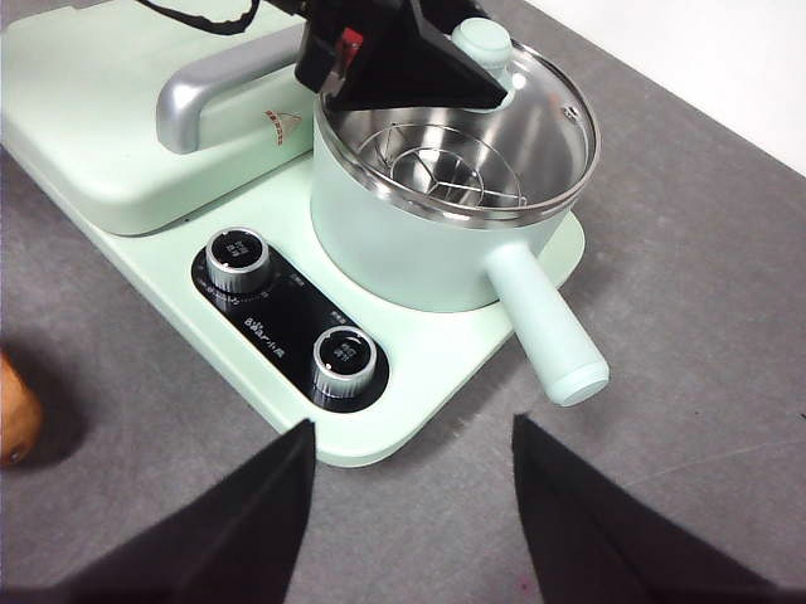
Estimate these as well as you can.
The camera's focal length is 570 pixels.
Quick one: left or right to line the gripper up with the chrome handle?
Left.
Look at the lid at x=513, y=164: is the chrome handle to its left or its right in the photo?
Left.
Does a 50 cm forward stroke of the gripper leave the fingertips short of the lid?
No.
